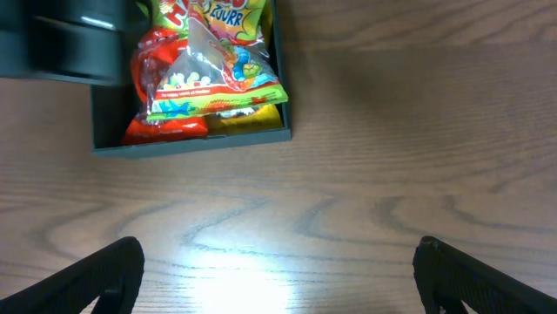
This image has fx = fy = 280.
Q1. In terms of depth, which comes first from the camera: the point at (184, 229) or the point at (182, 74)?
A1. point at (182, 74)

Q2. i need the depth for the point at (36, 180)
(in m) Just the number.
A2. 0.361

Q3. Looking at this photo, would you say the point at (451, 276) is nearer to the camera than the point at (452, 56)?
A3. yes

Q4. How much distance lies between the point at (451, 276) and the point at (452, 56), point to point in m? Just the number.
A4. 0.346

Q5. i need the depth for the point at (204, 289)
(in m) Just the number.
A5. 0.335

